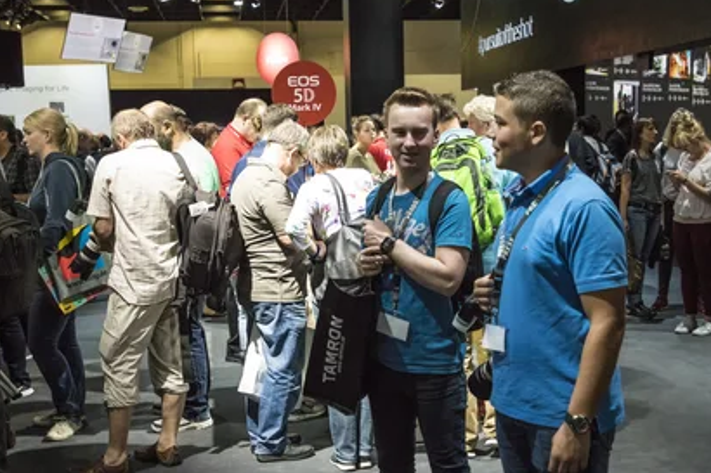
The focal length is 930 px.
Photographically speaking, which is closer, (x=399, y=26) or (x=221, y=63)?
(x=399, y=26)

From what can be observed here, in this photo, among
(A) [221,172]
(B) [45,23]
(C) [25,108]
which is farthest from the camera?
(B) [45,23]

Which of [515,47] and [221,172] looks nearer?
[221,172]

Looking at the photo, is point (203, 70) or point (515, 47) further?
point (203, 70)

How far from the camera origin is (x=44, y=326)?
4.62 metres

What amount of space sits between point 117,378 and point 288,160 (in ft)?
4.00

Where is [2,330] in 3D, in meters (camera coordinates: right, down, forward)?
(-2.02, 0.54, 5.36)

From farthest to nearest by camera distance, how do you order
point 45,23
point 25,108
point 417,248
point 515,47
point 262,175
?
point 45,23, point 25,108, point 515,47, point 262,175, point 417,248

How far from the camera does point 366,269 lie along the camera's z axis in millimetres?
2594

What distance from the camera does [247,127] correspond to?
6.26 m

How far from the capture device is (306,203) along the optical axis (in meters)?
3.87

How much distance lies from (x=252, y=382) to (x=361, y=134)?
12.3 feet

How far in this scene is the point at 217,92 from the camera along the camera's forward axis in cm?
2344

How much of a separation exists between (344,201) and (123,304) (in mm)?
1028

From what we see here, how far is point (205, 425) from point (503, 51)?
10160 mm

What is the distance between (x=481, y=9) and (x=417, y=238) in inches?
506

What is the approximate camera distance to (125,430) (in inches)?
160

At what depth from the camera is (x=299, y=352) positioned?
4245 mm

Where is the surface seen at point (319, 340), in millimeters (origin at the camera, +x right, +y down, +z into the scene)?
(-107, 314, 2798)

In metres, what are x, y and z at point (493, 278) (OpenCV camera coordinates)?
(0.34, 0.10, 2.29)

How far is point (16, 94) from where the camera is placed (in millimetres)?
16241

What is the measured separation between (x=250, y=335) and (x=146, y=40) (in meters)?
14.2

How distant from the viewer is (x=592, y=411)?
1959mm
